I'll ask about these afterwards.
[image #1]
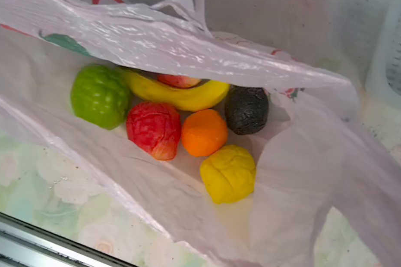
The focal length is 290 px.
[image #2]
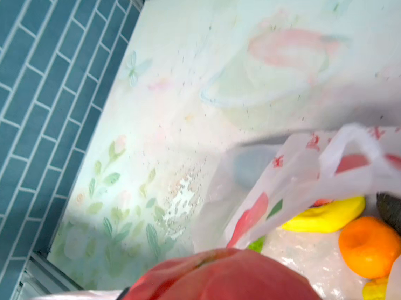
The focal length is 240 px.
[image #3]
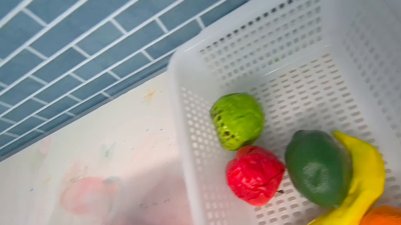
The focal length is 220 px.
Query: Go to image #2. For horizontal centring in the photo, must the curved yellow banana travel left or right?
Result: left
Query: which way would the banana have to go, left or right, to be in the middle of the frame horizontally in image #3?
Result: left
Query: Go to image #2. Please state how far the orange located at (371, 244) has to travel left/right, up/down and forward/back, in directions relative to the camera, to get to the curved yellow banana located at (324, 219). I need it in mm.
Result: left by 29, then up by 15, then forward by 43
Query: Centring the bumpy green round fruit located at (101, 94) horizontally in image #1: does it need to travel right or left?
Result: right
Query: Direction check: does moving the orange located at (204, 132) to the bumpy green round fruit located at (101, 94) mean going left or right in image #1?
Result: left
